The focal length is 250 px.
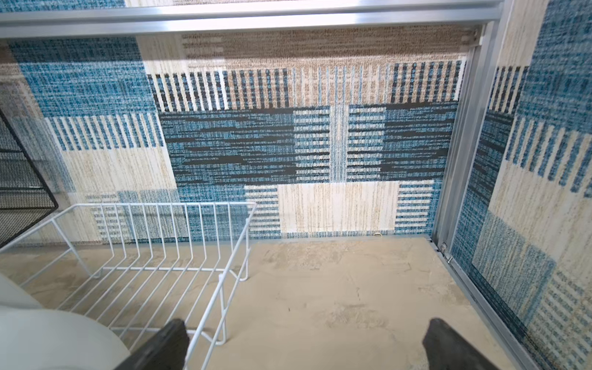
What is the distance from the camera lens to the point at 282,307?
372 mm

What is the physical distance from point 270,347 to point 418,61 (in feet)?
1.564

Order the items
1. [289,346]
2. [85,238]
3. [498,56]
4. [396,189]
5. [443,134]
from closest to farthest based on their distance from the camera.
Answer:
[289,346], [498,56], [443,134], [396,189], [85,238]

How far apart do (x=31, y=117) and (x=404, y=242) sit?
0.748m

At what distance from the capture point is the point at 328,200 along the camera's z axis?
0.526 m

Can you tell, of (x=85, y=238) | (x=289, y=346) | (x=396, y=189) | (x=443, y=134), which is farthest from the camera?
(x=85, y=238)

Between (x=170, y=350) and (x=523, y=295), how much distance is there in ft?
1.491

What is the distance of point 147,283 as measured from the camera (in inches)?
17.09

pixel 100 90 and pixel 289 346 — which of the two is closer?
pixel 289 346

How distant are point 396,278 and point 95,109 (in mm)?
612

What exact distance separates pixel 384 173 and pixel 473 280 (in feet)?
0.815

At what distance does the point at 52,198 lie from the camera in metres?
0.510

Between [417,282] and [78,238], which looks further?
[78,238]

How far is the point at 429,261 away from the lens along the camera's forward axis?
1.435 feet

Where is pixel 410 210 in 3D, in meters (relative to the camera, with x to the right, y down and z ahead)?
(0.248, 0.052, 0.522)

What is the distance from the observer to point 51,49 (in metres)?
0.442

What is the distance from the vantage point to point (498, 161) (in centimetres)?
38.0

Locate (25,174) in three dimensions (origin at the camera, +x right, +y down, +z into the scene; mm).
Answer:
(-514, -16, 495)

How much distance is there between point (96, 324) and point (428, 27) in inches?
22.14

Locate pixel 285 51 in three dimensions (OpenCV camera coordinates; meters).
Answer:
(-0.017, -0.210, 0.427)

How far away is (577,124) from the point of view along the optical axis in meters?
0.263

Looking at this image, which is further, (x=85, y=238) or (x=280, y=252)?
(x=85, y=238)

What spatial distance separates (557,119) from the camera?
285mm
